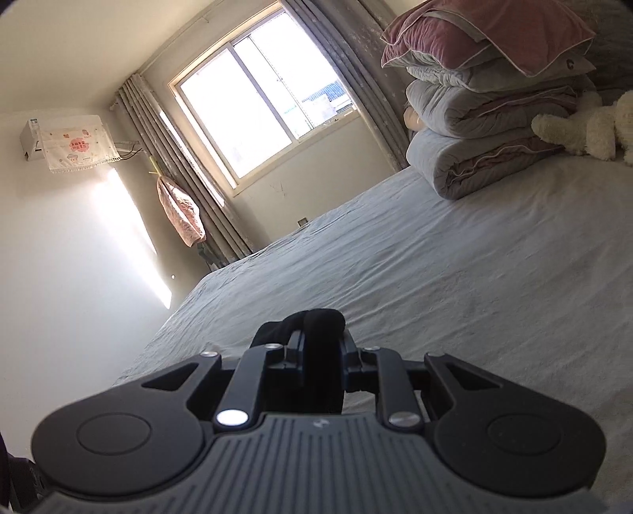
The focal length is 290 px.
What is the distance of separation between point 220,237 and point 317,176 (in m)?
1.050

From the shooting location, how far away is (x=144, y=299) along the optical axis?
1.971m

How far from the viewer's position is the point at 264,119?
2447 mm

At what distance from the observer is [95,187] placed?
6.080 ft

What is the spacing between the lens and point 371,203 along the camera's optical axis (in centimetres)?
114.1

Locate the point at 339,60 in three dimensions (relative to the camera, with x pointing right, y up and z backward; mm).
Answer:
(161, 1598, -1930)

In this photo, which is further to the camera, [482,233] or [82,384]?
[82,384]

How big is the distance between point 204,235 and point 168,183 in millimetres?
599

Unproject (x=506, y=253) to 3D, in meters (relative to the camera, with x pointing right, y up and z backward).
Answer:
(0.271, 0.013, -0.363)

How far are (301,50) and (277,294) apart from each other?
2.418m

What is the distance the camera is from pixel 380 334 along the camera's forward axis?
39.7cm

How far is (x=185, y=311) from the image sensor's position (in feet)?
4.397

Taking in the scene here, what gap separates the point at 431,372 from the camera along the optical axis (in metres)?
0.080

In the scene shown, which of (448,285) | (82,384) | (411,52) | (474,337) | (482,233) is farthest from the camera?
(82,384)

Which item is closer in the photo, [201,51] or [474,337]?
[474,337]

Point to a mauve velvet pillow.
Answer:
(474,35)

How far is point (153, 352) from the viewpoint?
3.349ft

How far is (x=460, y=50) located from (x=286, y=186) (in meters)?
2.247
